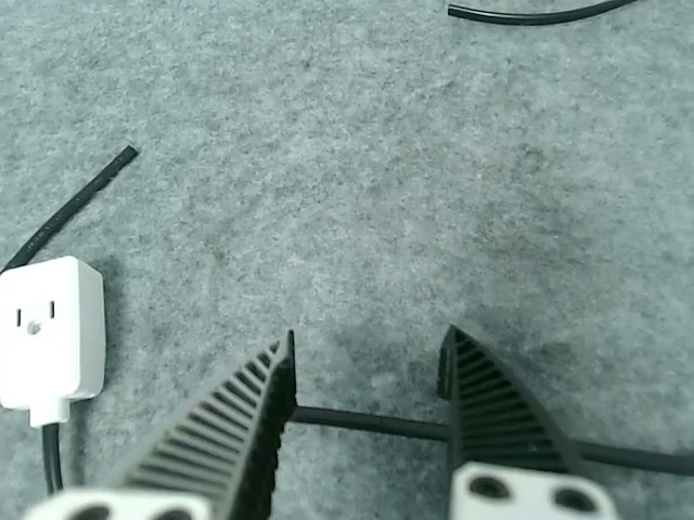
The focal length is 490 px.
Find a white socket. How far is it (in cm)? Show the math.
Location: (48, 330)
Opposite edges: (53, 259), (53, 423)
Span in the image = 423 - 259 = 164 px
Real span: about 5.5 cm
Depth = focal length * real span / span in the image = 490 * 5.5 / 164 = 16.4 cm
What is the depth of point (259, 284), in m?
0.183
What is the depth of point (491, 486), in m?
0.072
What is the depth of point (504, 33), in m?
0.219
